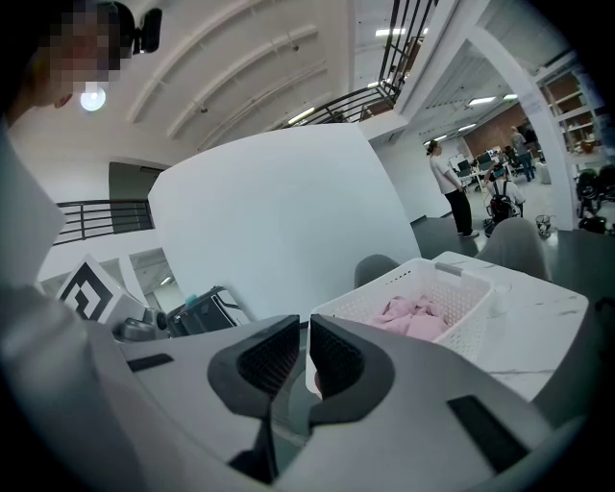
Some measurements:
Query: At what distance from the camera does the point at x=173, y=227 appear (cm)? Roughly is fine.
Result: Around 225 centimeters.
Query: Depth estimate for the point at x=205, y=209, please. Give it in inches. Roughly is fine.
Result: I'd estimate 78 inches.
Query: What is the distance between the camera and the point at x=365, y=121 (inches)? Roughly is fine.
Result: The depth is 100 inches.
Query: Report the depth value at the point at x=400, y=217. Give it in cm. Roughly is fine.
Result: Depth: 143 centimeters.
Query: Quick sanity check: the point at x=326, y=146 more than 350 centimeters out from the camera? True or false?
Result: false
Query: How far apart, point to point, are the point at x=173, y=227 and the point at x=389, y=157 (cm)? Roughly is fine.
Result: Roughly 596 centimeters in a straight line.
